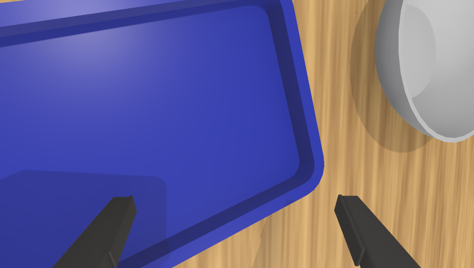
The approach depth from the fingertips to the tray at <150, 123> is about 30 mm.
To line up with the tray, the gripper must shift left.
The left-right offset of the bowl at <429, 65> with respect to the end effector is 147 mm to the right.
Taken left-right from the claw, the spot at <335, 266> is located 68 mm to the right.
